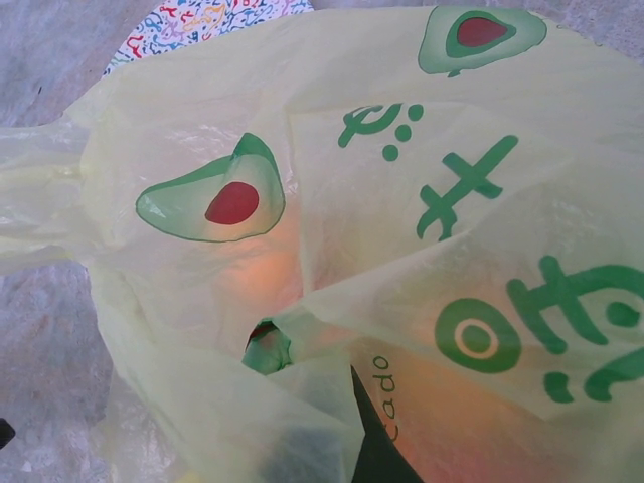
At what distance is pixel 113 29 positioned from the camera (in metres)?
0.428

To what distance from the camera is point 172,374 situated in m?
0.158

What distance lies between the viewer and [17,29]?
1.663 feet

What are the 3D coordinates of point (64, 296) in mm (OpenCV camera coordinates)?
(-239, 50, 357)

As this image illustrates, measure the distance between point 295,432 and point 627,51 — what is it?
0.905ft

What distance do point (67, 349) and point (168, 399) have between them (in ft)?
0.818

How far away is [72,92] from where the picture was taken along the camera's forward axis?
0.428m

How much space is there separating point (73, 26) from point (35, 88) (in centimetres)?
8.5

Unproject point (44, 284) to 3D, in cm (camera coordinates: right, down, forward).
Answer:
(-26.8, 4.0, 37.1)

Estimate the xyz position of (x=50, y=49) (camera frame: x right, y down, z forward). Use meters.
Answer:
(-0.329, -0.230, 0.466)

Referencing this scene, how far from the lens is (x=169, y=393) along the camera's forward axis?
15.5cm

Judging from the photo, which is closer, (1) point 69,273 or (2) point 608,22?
(2) point 608,22

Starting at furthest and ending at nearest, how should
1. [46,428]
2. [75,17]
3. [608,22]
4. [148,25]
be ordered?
[75,17] → [148,25] → [46,428] → [608,22]

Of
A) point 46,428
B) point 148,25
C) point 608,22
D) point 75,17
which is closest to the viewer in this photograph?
point 608,22

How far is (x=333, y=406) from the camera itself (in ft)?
0.384

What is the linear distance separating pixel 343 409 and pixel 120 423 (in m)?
0.262

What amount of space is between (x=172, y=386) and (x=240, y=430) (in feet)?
0.151

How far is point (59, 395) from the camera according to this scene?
0.331 metres

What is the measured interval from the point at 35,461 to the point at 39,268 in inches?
6.71

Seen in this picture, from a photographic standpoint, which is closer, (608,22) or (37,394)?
(608,22)

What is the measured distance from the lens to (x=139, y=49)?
1.278ft

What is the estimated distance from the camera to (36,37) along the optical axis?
48.5 cm

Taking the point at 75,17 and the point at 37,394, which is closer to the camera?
the point at 37,394
